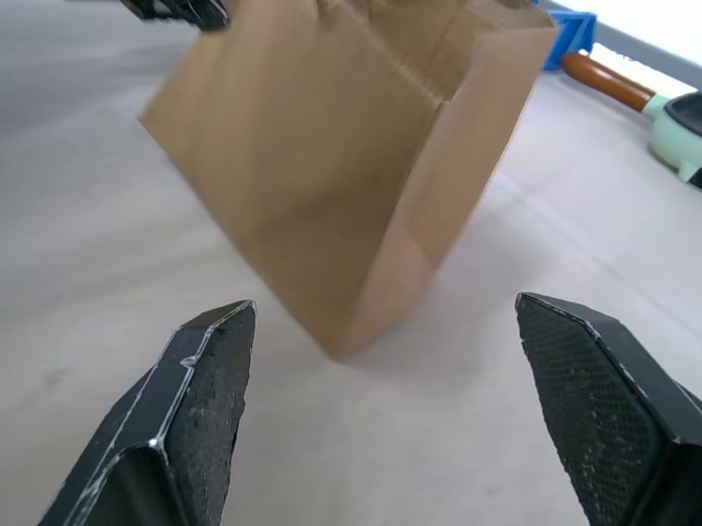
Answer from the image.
Compute the norm of the vector from the spot at (570, 237) to the spot at (237, 410). (Unit: inches) Reply in plain English. Answer: It comes to 11.7 inches.
From where this photo was taken, how far away is the spot at (417, 273)? (Unit: inches) Reply in plain English. Answer: Close to 8.5 inches.
Which one is less deep in the scene, the spot at (237, 410) or the spot at (405, 422)? Reply in plain English. Answer: Closer: the spot at (237, 410)
how far between the spot at (405, 422) and the spot at (179, 491)
(Unit: inches) Reply in plain English. Answer: ~5.3 inches
What is the depth value of the spot at (378, 227)? (Unit: inches) Reply in plain English. Answer: The camera is 6.7 inches from the spot at (378, 227).
What's the depth of the spot at (321, 43) in this frame? (Unit: inches) Reply in plain English. Answer: Depth: 7.0 inches.
Please tell me the depth of the spot at (179, 491) as seen from the camera. (Unit: inches) Reply in plain English. Answer: Roughly 2.4 inches from the viewpoint.
Quick one: depth of the spot at (570, 237)? (Unit: inches) Reply in plain English. Answer: It's roughly 12.3 inches from the lens.
